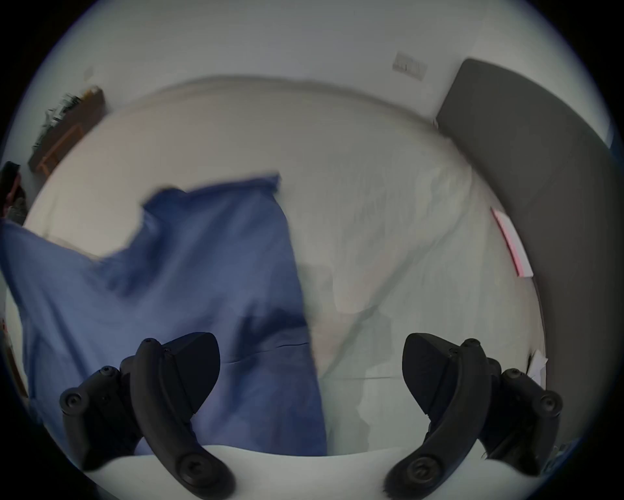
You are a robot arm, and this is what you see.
How far from the camera would you say the spot at (304, 103) is?
The camera is 42.1 cm from the spot at (304, 103).

How far from the camera would you say the spot at (355, 318) is?
The camera is 15.9 cm from the spot at (355, 318).

How far from the camera would you say the spot at (293, 156) is?
The camera is 26.7 cm from the spot at (293, 156).

How far from the camera would you say the spot at (252, 303) is?
The camera is 14.4 cm from the spot at (252, 303).

How far from the camera would you say the spot at (386, 372) is?
The camera is 13.6 cm from the spot at (386, 372).

How far from the camera would you say the spot at (336, 127) is?
The camera is 35.4 cm from the spot at (336, 127).

what is distance of the spot at (316, 126) to the camera
33.9 cm, roughly.

Based on this photo, what's the distance between the spot at (336, 127) and the spot at (355, 318)?
Best guess: 39.1 cm.

